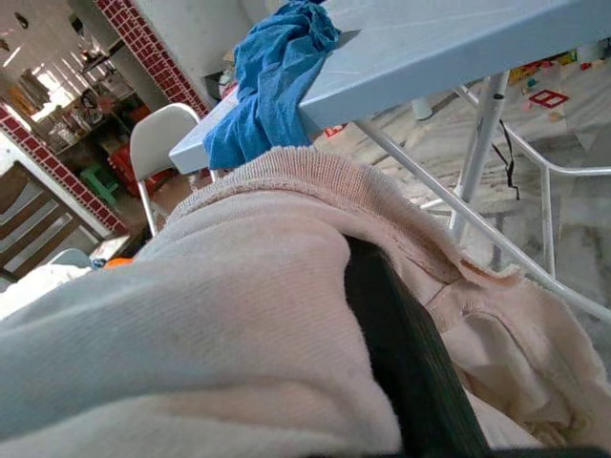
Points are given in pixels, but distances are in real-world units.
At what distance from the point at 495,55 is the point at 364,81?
0.14 meters

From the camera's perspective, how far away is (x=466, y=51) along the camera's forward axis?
0.40 metres

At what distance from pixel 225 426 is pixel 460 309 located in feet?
0.25

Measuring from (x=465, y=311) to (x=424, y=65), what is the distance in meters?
0.39

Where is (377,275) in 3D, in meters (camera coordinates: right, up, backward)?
(0.014, -0.010, -0.074)

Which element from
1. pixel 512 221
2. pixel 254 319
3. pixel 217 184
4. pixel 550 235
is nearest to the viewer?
pixel 254 319

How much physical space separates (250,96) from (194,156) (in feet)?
0.46

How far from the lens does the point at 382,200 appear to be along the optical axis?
9.5cm

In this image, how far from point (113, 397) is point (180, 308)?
0.02m

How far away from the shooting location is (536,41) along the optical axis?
37.0 centimetres

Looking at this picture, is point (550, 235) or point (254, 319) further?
point (550, 235)

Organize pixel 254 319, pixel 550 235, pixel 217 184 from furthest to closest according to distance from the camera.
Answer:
pixel 550 235
pixel 217 184
pixel 254 319

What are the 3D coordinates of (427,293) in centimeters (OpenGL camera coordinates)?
(3.3, -1.9, -10.5)

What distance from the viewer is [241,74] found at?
66.8cm

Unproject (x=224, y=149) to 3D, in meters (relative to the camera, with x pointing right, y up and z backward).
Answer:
(-0.123, 0.114, -0.589)

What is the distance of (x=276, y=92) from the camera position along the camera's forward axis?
0.55 metres

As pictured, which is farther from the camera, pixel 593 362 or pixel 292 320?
pixel 593 362

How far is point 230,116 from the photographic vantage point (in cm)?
59.2

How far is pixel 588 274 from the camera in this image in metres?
0.88

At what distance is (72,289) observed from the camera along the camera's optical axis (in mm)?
71

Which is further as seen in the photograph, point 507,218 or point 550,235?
point 507,218

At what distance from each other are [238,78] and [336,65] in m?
0.20

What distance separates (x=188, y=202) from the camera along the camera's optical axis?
84mm
